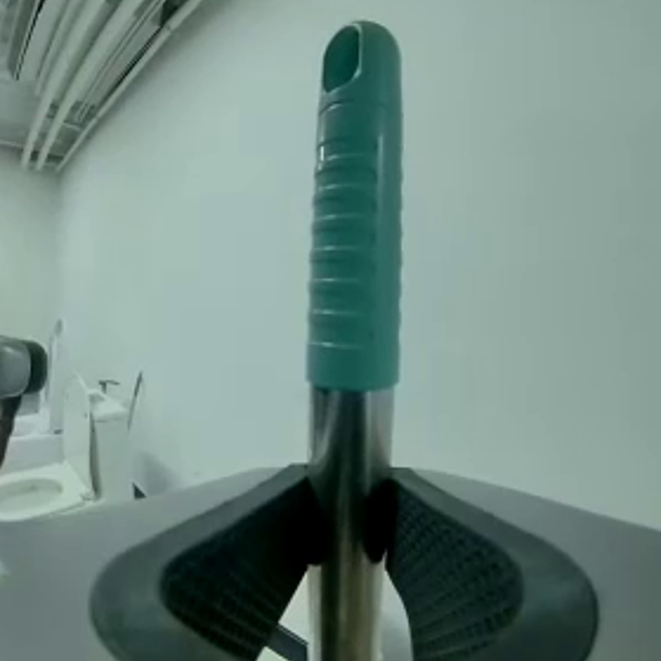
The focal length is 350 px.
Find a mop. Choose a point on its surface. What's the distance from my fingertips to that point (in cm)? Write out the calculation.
Where the fingertips would meet: at (331, 456), depth ≈ 10.7 cm
Mop: at (360, 213), depth ≈ 9.6 cm
Forward = object depth − fingertip depth = 9.6 − 10.7 = -1.1 cm
Right of the fingertips ≈ 0.9 cm
Down from the fingertips ≈ -7.3 cm
Distance = √(forward² + right² + down²) = √((-1.1)² + 0.9² + (-7.3)²) = 7.4 cm
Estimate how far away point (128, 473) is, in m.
1.06
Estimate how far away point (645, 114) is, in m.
0.46
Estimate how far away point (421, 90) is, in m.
0.72
